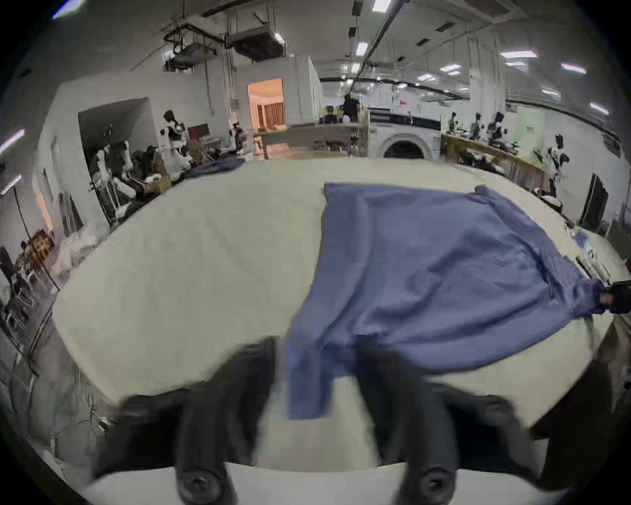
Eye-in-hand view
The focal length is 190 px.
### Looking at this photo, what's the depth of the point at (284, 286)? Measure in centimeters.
24.7 cm

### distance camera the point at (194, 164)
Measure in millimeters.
2853 mm

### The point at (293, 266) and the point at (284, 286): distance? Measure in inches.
1.6 in

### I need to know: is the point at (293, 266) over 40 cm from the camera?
Nope

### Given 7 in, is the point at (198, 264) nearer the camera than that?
Nope

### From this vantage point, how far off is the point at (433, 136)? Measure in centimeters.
110.5 cm

